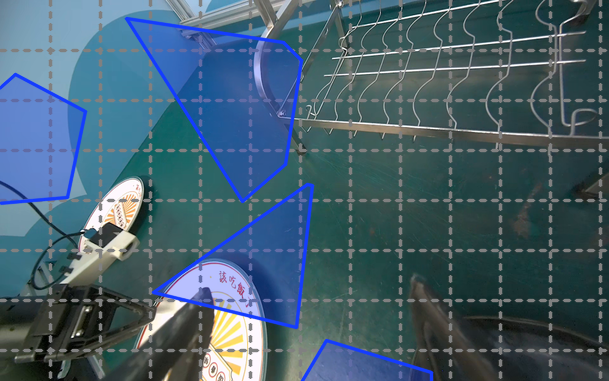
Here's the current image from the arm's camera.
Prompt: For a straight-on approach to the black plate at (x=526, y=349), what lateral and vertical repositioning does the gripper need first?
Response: right by 17cm and down by 9cm

